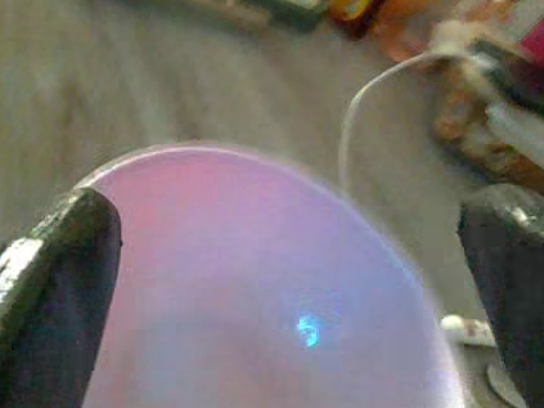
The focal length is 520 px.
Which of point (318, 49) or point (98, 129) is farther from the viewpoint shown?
point (318, 49)

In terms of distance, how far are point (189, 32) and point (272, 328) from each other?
8.30 inches

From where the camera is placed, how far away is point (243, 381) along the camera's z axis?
20.2cm

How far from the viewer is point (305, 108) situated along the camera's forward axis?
352mm

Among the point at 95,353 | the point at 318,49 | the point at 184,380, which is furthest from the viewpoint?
the point at 318,49

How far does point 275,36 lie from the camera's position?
1.298 ft

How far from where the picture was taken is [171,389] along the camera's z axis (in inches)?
7.36

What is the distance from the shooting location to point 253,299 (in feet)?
0.70

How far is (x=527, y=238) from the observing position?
0.08 meters

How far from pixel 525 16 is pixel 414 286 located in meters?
0.43

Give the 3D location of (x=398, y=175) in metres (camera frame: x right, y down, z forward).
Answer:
(0.086, -0.020, 0.358)

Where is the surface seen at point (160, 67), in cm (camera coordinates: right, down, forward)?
(-6.6, -8.0, 29.9)

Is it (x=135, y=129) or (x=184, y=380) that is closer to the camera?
(x=184, y=380)

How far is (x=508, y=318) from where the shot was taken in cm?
8.8

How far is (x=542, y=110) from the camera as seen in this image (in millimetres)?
363

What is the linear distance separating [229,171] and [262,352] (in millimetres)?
76

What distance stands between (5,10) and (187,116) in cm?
11.0

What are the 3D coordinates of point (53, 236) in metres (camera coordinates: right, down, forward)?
(-0.032, 0.005, 0.075)

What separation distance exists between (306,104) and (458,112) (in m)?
0.13

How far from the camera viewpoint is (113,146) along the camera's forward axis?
24.5cm

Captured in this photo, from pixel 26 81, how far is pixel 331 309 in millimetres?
176

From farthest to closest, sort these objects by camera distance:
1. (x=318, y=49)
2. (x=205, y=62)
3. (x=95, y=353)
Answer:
(x=318, y=49), (x=205, y=62), (x=95, y=353)

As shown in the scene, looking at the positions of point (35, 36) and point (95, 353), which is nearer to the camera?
point (95, 353)
